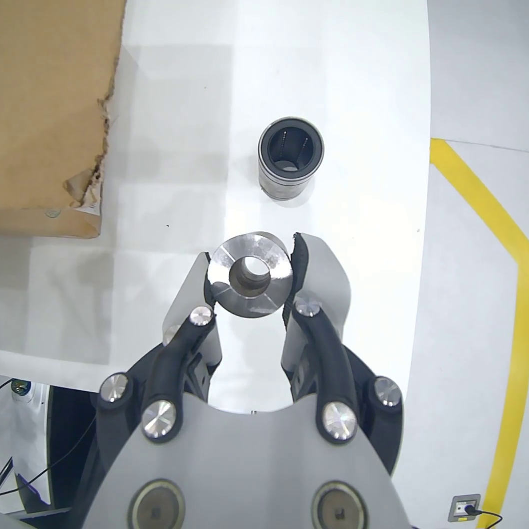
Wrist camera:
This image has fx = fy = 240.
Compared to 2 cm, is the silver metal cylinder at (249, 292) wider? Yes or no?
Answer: yes
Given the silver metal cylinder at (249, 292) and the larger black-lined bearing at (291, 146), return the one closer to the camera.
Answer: the silver metal cylinder
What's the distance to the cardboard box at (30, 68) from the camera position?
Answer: about 9.3 cm
